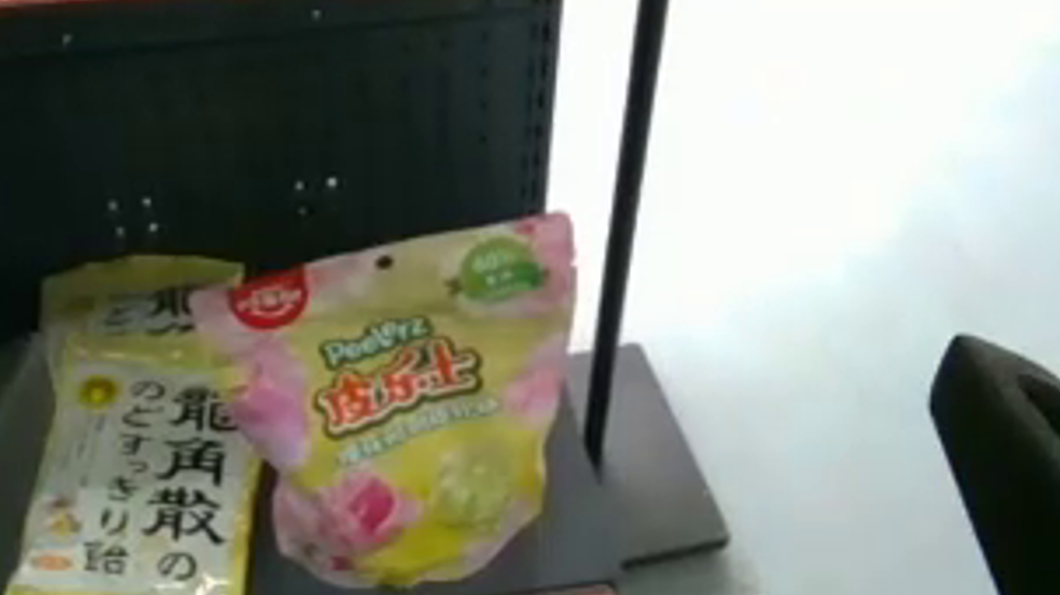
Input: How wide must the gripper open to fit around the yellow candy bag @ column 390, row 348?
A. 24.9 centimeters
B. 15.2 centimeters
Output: B. 15.2 centimeters
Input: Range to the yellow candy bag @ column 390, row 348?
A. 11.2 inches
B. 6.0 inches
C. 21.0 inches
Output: C. 21.0 inches
